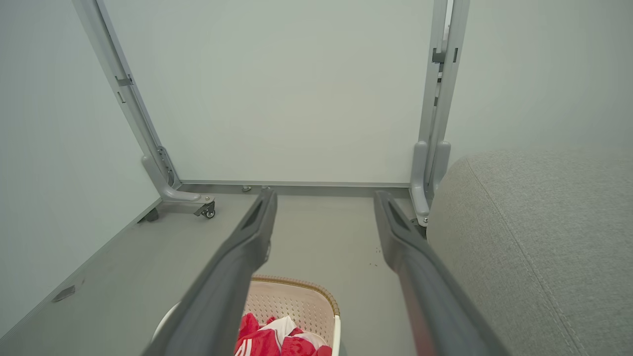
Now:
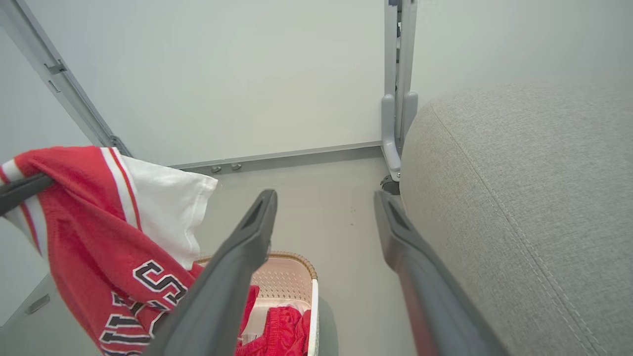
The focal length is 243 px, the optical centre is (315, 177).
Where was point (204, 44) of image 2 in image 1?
[258, 78]
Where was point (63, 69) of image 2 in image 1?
[130, 83]
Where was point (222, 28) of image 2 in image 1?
[276, 66]
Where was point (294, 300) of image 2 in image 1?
[310, 333]
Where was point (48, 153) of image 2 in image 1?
moved
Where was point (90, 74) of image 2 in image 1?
[152, 91]
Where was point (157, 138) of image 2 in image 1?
[198, 153]
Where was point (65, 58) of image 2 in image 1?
[133, 72]
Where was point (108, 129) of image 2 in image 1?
[157, 139]
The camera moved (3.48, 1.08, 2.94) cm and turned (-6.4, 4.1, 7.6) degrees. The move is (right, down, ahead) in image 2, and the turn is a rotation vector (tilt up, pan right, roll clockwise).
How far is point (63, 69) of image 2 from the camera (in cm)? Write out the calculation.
In image 1: (130, 83)
Lens distortion: too large to triangulate
Depth ≈ 68.4 cm
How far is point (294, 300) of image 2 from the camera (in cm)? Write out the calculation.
In image 1: (310, 333)
Lens distortion: small
Corrected for the turn = (310, 333) rotated by (6.4, -4.1, -7.6) degrees = (311, 298)
Disparity in x = 311 − 294 = 17 px
Pixels from centre = 311 − 315 = -4 px
Depth = (focal length × move right − pixels from centre × move ahead) ÷ disparity = (243 × 3.48 − (-4) × 2.94) ÷ 17 = (845.64 − (-11.76)) ÷ 17 = 857.4 ÷ 17 = 50.4 cm
